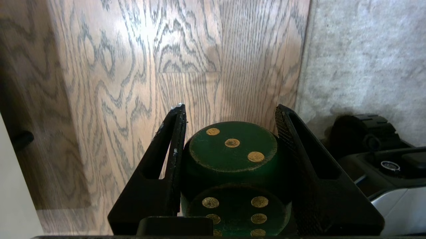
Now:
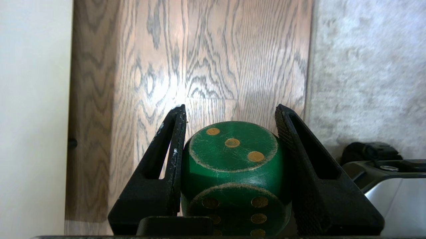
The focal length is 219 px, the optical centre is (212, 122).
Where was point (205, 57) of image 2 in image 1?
[175, 19]
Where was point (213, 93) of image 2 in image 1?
[191, 66]
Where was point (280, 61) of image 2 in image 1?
[273, 19]
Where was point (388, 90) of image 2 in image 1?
[395, 50]
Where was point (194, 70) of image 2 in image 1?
[164, 37]
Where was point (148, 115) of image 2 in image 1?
[113, 97]
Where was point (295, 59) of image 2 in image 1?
[291, 16]
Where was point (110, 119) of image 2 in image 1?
[67, 106]
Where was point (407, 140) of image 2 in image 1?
[402, 104]
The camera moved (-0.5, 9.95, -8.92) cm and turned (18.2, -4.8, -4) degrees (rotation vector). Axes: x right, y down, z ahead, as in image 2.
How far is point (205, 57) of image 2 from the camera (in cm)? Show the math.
Match in image 1: (175, 19)
Lens distortion: small
With the camera's turn undone = (175, 19) rotated by (-18.2, 4.8, 4) degrees = (200, 94)
Shift in y = 94 - 57 = 37 px
Pixels from centre = 94 - 122 = -28 px
Depth = (focal length × move down - pixels from centre × move ahead) / shift = (219 × 9.95 - (-28) × (-8.92)) / 37 = (2179.05 - 249.76) / 37 = 1929.29 / 37 = 52.1 cm
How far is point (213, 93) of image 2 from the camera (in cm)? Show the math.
Match in image 1: (191, 66)
Lens distortion: small
With the camera's turn undone = (191, 66) rotated by (-18.2, 4.8, 4) degrees = (211, 136)
Shift in y = 136 - 93 = 43 px
Pixels from centre = 136 - 122 = 14 px
Depth = (focal length × move down - pixels from centre × move ahead) / shift = (219 × 9.95 - 14 × (-8.92)) / 43 = (2179.05 - (-124.88)) / 43 = 2303.93 / 43 = 53.6 cm
